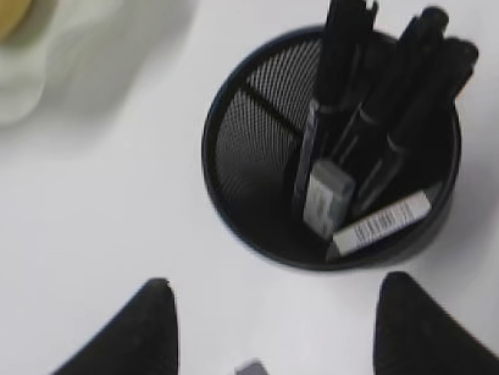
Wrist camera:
Query: Where do I need to move, side to side and up and down, to be pointing at the black pen at (458,55)? [mm] Use signs: + is right and down.
Result: 44, -44
Query: how far away is the black pen at (458,55) from the camera in this shot
[mm]
Result: 144
Query: Is the pen holder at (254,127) still farther away than 60 mm along the line the tool tip is pointing? (Y/N)
Result: Y.
Query: With depth held fixed, what translation aligns the gripper with the pen holder? [mm] Use signs: + is right and down.
Result: -6, -7
